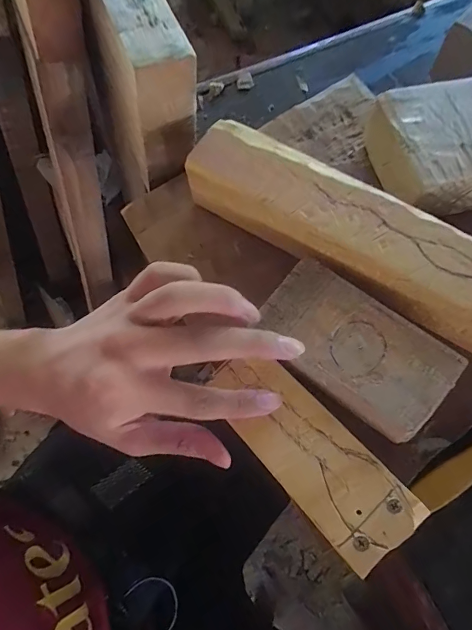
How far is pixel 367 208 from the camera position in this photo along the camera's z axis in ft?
0.80

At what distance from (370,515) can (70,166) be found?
0.39m

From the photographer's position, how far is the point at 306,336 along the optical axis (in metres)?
0.24

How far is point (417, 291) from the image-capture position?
0.766 ft

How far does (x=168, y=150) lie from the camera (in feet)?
0.96

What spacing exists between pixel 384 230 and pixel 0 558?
1.003 feet

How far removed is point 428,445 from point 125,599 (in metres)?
0.28

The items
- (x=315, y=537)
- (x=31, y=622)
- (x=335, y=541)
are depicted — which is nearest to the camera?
(x=335, y=541)

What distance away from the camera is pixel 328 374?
0.23m

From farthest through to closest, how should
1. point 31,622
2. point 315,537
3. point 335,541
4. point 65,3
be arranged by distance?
1. point 315,537
2. point 65,3
3. point 31,622
4. point 335,541

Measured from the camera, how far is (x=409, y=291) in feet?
0.78

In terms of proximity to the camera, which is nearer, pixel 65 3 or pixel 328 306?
pixel 328 306

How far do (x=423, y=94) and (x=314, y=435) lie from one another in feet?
0.77

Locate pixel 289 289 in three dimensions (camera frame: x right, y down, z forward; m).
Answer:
(0.033, -0.015, 0.248)

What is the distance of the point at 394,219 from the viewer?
0.24 m

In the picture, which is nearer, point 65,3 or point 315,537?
point 65,3

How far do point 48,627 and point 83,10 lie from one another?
0.40 metres

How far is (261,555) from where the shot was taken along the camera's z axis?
0.88 m

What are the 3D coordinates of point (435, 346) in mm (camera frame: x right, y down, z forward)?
(114, 18, 227)

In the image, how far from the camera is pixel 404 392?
0.720 feet

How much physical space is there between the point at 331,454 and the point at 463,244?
0.469 ft

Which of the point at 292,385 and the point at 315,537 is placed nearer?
the point at 292,385

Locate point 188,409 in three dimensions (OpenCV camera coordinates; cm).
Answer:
(-2.5, 5.1, 21.7)
